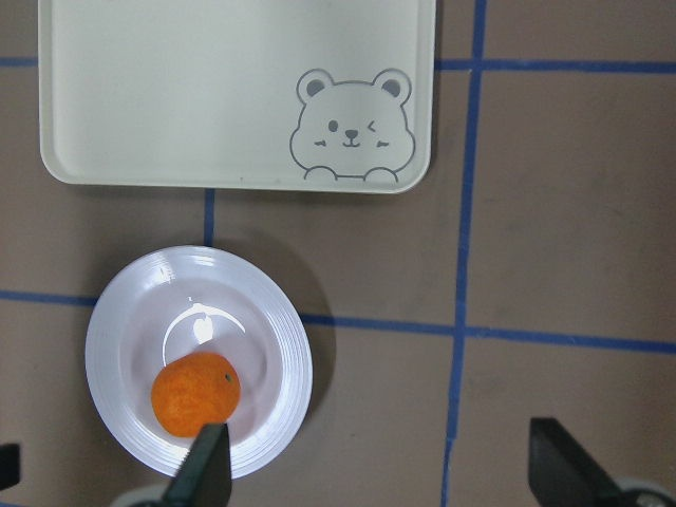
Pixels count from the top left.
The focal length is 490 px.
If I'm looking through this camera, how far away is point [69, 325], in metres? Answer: 0.506 metres
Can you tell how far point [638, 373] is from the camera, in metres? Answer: 0.434 metres
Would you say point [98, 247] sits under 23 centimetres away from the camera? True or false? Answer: false
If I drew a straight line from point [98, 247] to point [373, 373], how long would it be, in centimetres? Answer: 30.3 centimetres
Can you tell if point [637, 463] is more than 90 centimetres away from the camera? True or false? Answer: false
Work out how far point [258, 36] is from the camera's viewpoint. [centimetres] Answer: 45.4 centimetres
